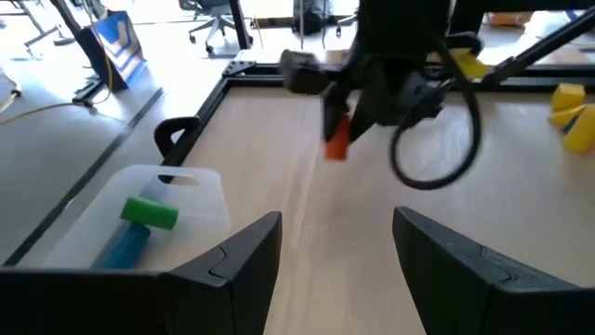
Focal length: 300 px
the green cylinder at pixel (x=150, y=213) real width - 29mm
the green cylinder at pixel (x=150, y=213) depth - 362mm
